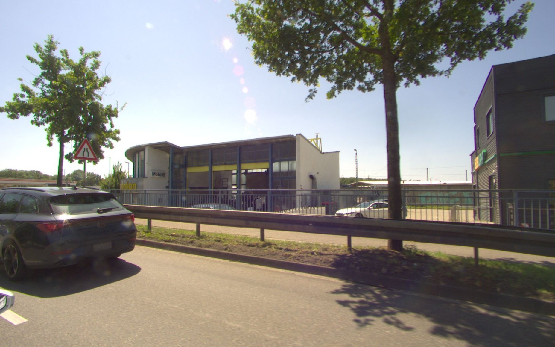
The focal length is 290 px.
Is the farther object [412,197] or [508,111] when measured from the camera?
[508,111]

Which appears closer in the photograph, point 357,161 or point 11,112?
point 11,112

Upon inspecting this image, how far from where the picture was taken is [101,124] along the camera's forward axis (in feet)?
37.0

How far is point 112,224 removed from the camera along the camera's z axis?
16.0ft

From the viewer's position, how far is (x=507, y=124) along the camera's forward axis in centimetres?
1305

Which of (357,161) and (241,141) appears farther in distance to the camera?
(357,161)

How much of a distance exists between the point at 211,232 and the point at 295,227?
4.07 metres

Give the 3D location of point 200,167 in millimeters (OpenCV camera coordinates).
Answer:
(-7115, -544, 27198)

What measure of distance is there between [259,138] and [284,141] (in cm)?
209

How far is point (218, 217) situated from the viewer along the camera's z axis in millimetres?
6857

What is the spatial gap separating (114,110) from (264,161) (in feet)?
42.0

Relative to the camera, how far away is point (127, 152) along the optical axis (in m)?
30.3

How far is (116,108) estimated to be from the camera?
1309 centimetres

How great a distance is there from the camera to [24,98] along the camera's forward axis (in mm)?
11238

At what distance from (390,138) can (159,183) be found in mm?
26285

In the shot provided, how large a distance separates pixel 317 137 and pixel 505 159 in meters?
16.6

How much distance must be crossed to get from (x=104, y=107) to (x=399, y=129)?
12.1 metres

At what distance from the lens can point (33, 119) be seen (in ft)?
37.8

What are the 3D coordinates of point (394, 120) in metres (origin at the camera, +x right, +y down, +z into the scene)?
(2.09, -0.91, 5.28)

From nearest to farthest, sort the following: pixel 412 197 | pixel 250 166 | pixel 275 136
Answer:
pixel 412 197, pixel 275 136, pixel 250 166

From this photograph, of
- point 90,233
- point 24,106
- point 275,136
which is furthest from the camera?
point 275,136

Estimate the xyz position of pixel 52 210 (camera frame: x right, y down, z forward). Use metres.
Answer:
(-3.44, 0.53, 4.44)

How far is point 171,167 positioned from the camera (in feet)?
86.5
